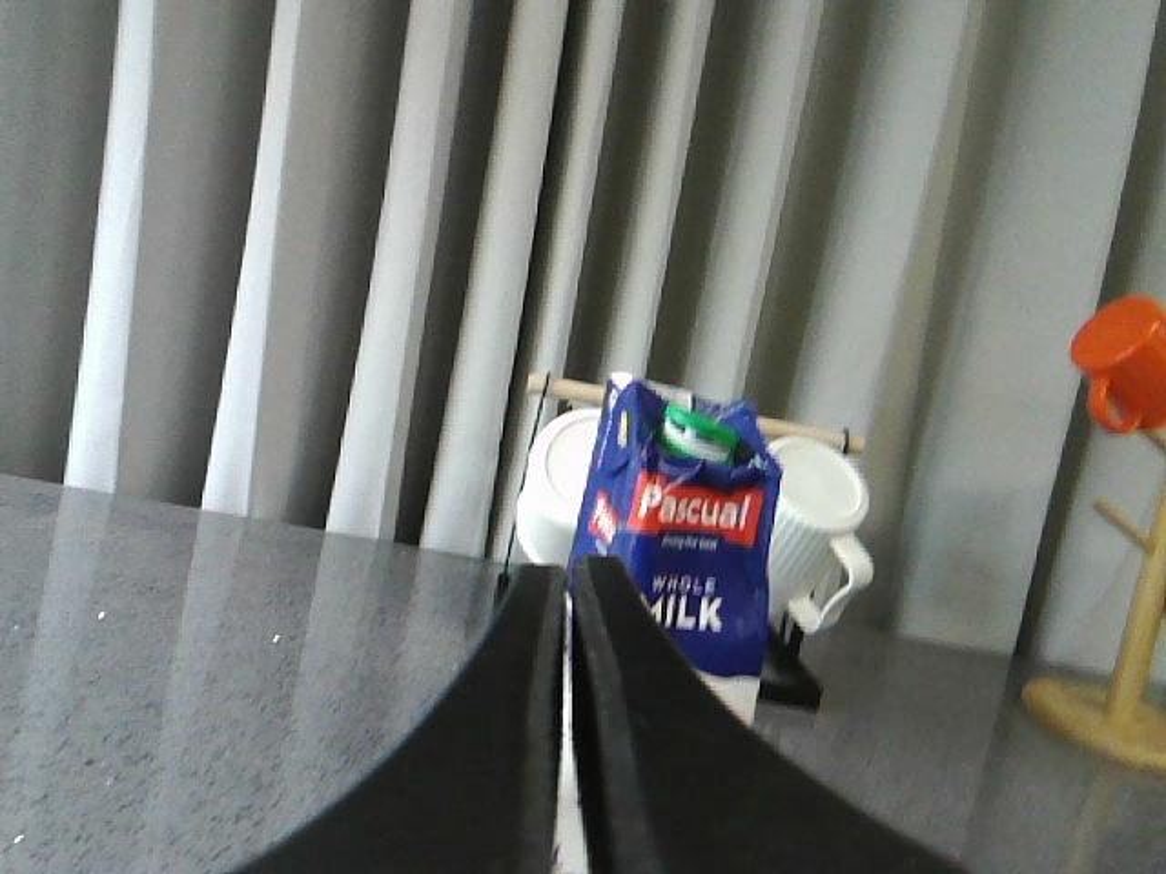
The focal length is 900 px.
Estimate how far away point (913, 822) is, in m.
0.474
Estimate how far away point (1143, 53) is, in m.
0.734
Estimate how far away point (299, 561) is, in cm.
68.6
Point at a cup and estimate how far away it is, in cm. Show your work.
Location: (824, 499)
Opposite edges: (820, 441), (820, 629)
Size in the image = 629 − 441 = 188 px
True size ≈ 12.2 cm
Depth = focal length × true size ÷ size in the image = 900 × 12.2 ÷ 188 = 58.4 cm
